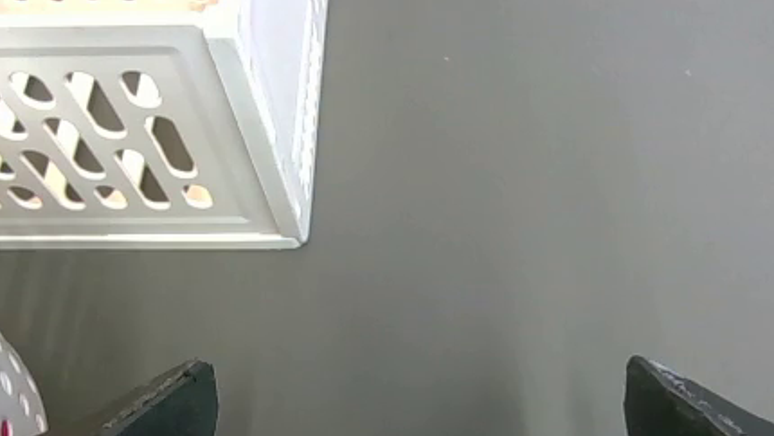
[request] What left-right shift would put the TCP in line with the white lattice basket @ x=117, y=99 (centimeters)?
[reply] left 6.6 cm
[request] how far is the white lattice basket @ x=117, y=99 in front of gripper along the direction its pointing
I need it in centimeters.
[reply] 4.9 cm
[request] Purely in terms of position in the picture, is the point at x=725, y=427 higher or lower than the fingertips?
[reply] lower
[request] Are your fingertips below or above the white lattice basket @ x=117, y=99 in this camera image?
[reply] below
